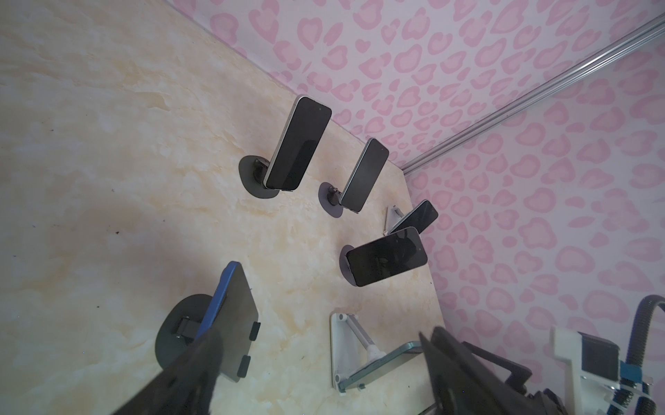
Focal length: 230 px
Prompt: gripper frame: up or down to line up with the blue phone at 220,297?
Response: down

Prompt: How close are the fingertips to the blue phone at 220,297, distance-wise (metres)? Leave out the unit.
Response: 0.116

